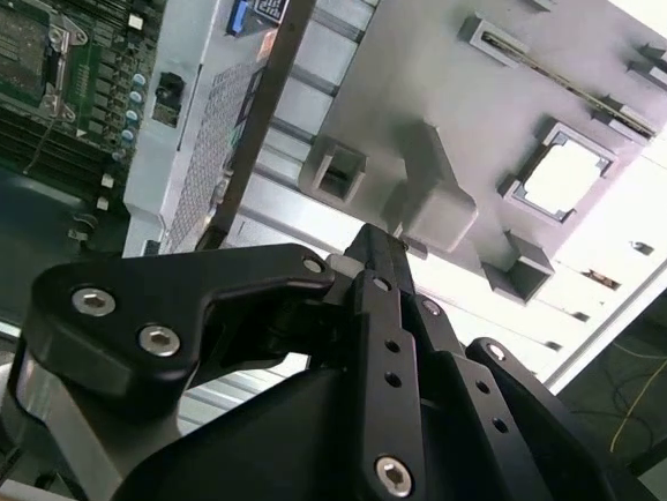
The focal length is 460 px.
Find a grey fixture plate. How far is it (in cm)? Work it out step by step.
Pixel: (412, 72)
Endpoints: (358, 51), (619, 173)
Span in the image = √((619 - 358)² + (173 - 51)²) = 288 px
True span ≈ 21.4 cm
Distance = focal length × true span / span in the image = 460 × 21.4 / 288 = 34.2 cm
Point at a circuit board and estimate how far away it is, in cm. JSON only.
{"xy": [64, 64], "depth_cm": 30.6}
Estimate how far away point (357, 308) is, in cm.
10.5
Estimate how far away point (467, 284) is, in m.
0.407
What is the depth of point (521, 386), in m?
0.106
